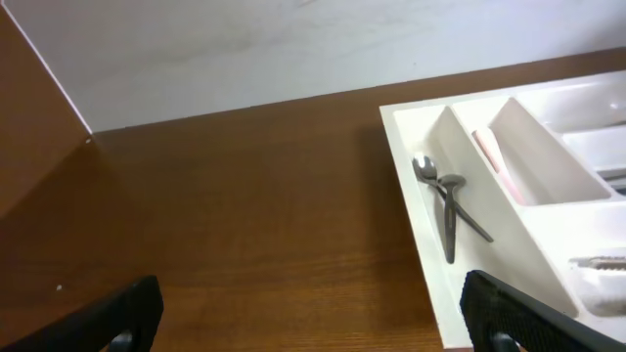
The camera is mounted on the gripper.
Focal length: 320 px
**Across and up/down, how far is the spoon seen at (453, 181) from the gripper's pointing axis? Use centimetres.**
right by 16.5 cm, down by 9.8 cm

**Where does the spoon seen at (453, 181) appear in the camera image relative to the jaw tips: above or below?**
above

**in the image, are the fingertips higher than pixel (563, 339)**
yes

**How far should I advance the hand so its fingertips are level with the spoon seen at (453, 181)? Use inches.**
10.4 in

